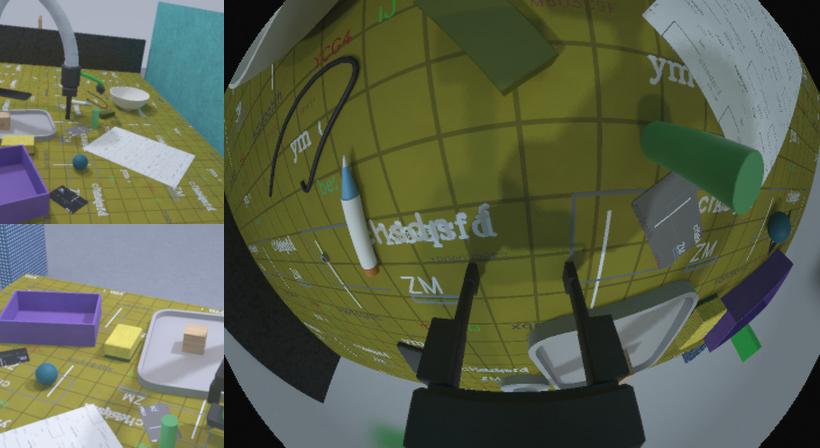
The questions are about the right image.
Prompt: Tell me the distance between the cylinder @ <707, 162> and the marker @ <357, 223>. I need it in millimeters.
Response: 191 mm

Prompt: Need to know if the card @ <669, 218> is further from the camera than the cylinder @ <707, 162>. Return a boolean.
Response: true

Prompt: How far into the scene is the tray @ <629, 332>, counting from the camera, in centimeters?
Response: 20.4 cm

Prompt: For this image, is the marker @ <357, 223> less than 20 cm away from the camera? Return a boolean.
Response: true

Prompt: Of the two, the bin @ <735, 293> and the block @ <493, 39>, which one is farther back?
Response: the bin

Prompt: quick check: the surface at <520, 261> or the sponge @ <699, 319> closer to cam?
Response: the surface at <520, 261>

